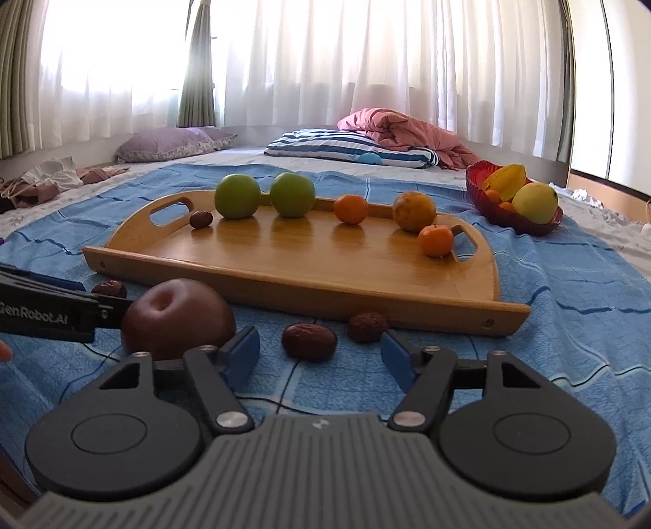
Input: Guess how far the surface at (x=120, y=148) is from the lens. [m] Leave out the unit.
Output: 1.223
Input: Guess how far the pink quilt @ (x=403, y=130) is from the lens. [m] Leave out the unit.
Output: 1.103
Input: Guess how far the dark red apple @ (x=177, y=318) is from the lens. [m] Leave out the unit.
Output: 0.130
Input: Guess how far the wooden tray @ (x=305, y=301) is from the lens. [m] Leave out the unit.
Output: 0.198
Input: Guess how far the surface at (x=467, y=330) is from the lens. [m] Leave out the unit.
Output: 0.185
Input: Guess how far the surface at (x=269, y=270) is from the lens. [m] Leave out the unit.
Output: 0.253
